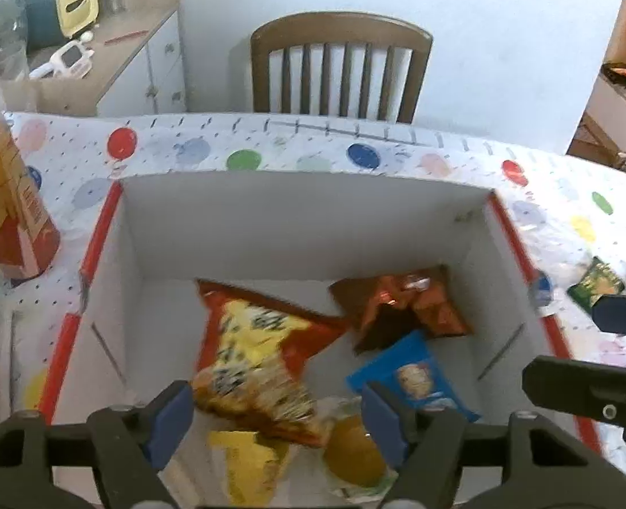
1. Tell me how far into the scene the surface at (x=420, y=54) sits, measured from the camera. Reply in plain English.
Along the camera's viewing axis, the surface at (x=420, y=54) is 95.0 cm out.
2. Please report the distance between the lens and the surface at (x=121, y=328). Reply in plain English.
From where the picture was taken, the surface at (x=121, y=328) is about 27.3 cm away.
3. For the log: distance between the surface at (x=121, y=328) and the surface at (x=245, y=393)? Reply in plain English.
The straight-line distance between the surface at (x=121, y=328) and the surface at (x=245, y=393) is 10.7 cm.
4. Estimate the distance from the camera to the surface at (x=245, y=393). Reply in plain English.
The surface at (x=245, y=393) appears at a camera distance of 23.3 cm.
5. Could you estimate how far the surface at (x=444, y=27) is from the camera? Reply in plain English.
The surface at (x=444, y=27) lies at roughly 101.8 cm from the camera.
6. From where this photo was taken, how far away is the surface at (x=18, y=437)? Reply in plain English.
The camera sees the surface at (x=18, y=437) at a depth of 7.2 cm.
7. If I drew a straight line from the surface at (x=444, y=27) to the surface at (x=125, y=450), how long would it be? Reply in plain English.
The distance separating the surface at (x=444, y=27) and the surface at (x=125, y=450) is roughly 122.5 cm.
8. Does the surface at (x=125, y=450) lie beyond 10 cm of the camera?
no
